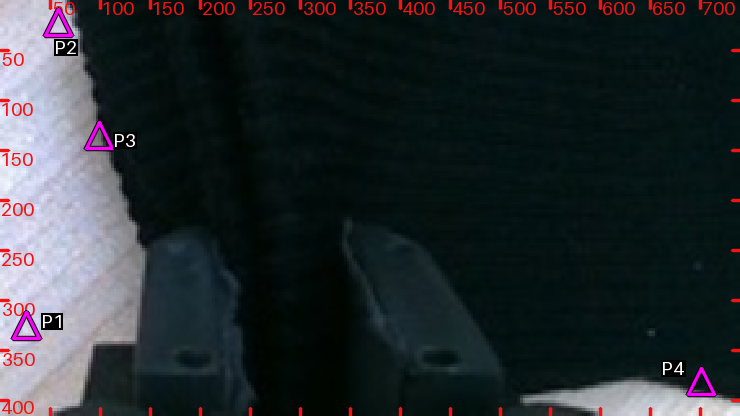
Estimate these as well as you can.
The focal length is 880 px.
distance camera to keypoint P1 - 13 centimetres.
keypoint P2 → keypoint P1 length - 5 centimetres.
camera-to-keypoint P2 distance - 14 centimetres.
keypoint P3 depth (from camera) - 14 centimetres.
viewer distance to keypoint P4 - 15 centimetres.
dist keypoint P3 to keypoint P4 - 10 centimetres.
